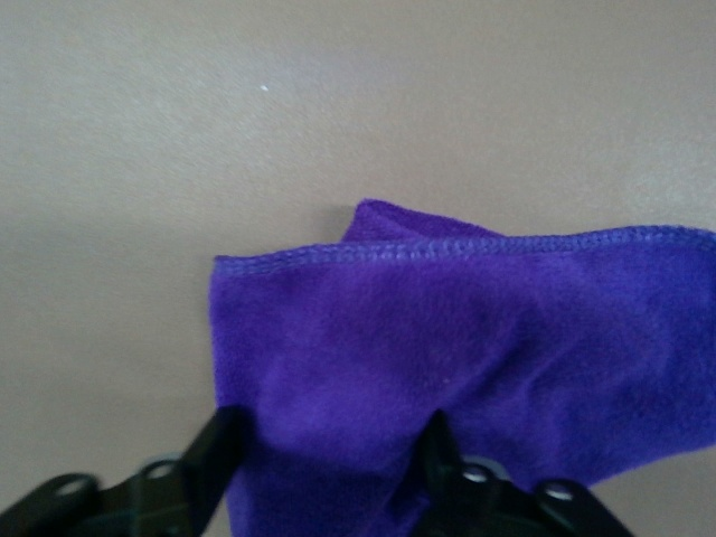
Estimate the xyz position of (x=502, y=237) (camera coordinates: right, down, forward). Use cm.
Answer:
(4.6, -1.1, 14.1)

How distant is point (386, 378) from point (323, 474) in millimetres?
37

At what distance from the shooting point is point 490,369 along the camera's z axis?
5.30 inches

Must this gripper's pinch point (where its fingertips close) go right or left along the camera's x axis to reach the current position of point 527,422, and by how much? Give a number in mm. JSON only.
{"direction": "right", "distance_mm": 65}

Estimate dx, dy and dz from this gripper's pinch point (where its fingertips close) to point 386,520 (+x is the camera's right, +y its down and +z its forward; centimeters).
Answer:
(1.9, 2.3, -2.1)

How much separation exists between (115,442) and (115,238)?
0.077 meters

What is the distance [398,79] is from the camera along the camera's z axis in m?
0.144

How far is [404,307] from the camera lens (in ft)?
0.440

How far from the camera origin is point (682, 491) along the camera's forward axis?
0.508ft

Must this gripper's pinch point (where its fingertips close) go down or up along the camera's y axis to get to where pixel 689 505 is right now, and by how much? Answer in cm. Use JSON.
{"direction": "down", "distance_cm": 2.5}

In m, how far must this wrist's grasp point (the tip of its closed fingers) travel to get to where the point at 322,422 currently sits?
0.031

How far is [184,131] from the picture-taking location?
149mm

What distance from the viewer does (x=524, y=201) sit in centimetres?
14.7

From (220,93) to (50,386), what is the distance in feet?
0.413

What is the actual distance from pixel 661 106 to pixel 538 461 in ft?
0.408

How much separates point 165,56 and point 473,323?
0.136 m

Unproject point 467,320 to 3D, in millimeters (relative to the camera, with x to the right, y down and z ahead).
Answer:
(32, 15, 133)

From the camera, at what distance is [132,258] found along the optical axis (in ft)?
0.508

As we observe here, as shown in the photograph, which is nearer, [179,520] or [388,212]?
[179,520]

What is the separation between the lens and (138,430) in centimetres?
16.2

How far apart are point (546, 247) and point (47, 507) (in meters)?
0.151

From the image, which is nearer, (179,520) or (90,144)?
(179,520)

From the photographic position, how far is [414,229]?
0.462ft

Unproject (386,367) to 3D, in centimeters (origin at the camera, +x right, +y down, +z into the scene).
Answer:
(0.8, 3.0, 13.4)

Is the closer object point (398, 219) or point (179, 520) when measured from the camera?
point (179, 520)
